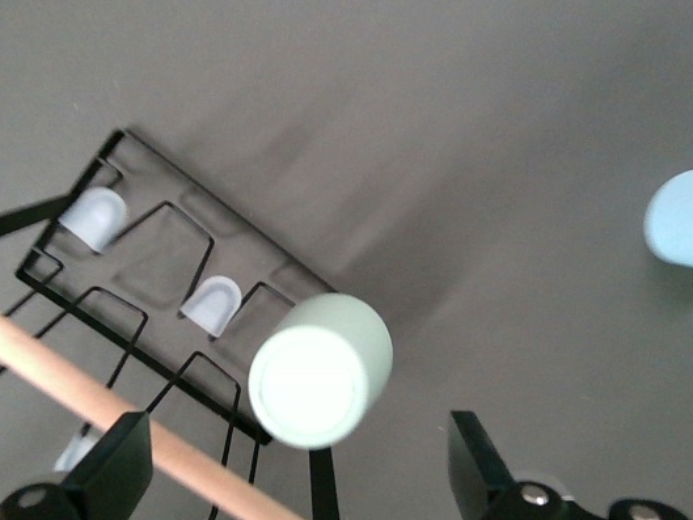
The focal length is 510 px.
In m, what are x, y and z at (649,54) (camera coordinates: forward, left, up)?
(0.377, -0.222, 0.151)

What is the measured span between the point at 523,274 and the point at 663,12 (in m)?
0.214

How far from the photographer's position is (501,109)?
1.219 feet

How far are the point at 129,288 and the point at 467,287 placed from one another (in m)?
0.256

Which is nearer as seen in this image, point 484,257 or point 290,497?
point 484,257

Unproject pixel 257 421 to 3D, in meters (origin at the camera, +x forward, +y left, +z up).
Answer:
(0.397, 0.070, -0.127)

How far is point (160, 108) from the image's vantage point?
339 millimetres

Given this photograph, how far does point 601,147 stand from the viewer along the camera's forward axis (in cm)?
38.9

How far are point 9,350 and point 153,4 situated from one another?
0.800 feet

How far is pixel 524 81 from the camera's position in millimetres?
369

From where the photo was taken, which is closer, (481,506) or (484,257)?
(481,506)

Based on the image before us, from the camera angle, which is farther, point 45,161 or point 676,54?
point 676,54

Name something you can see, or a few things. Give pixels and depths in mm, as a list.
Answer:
- green cup [321, 370]: 228 mm

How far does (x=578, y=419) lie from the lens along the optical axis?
0.442 meters

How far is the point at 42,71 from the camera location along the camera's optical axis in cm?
32.3

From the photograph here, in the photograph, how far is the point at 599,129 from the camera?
385 mm

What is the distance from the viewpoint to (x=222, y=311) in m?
0.221

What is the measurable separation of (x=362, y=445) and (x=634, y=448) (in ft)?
0.799
